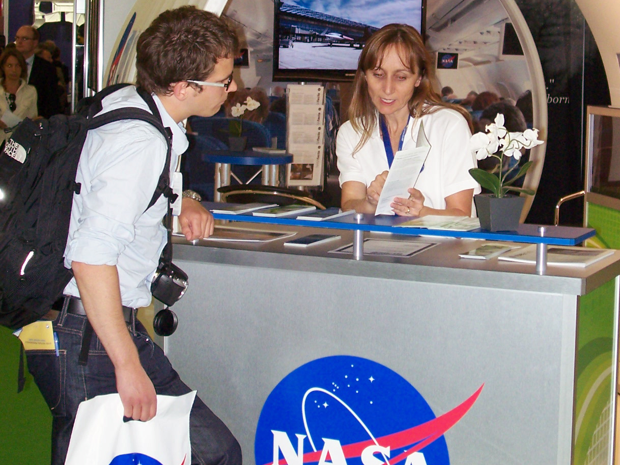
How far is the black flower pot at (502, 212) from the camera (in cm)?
242.0
